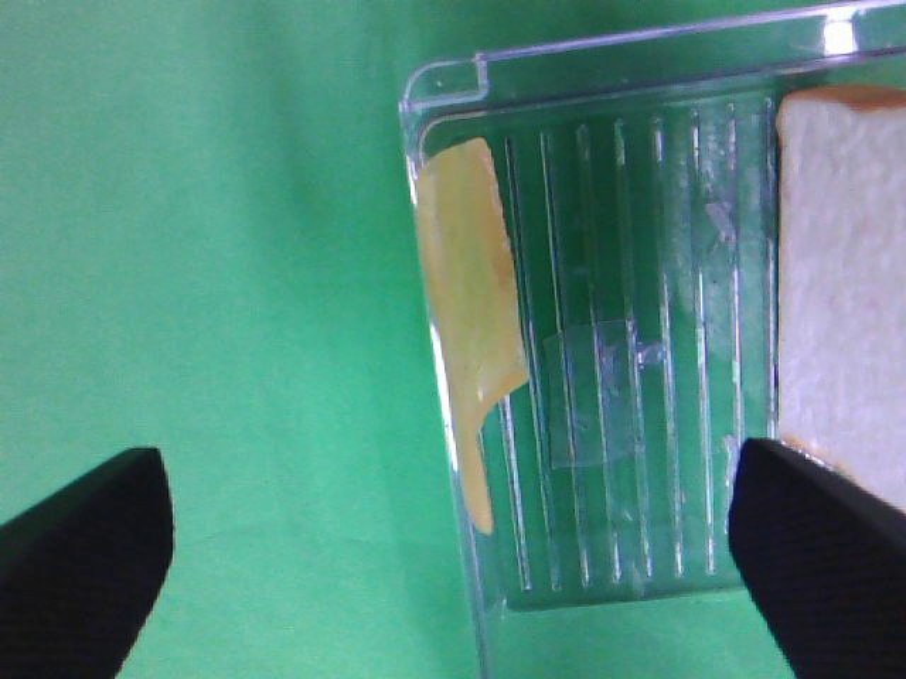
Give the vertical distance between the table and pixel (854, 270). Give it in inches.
about 1.8 inches

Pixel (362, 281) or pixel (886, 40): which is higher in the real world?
pixel (886, 40)

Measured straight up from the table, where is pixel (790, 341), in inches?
about 0.6 inches

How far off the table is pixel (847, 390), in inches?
about 1.7 inches

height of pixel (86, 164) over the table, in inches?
about 0.0 inches

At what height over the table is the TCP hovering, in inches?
about 4.4 inches

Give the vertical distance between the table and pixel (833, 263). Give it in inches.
about 1.4 inches

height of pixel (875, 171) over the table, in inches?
about 2.0 inches

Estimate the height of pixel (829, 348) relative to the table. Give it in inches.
about 1.4 inches

